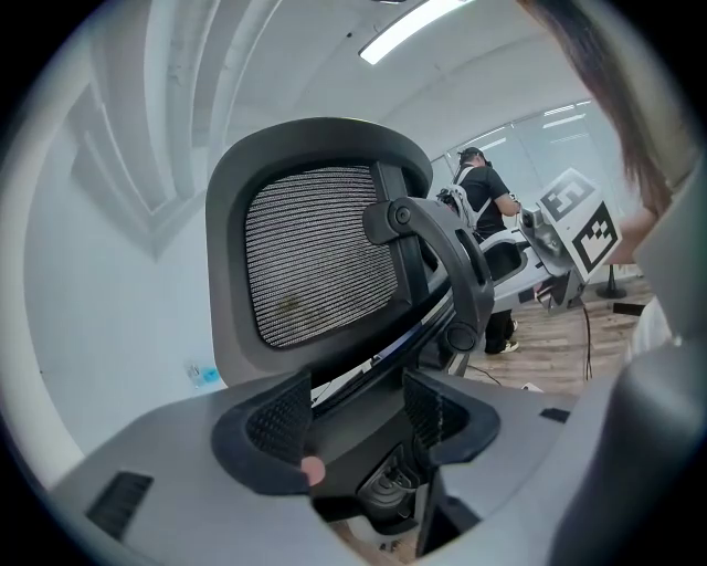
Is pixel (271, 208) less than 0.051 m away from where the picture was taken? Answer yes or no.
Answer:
No.
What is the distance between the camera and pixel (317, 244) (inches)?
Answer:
Approximately 4.3 in.
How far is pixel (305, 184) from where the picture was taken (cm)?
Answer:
Approximately 10.3 cm.
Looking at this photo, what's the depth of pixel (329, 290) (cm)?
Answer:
Approximately 11.2 cm.
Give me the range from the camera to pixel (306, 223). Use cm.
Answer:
Approximately 10.6 cm.
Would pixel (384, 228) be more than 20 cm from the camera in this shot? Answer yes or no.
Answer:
No.
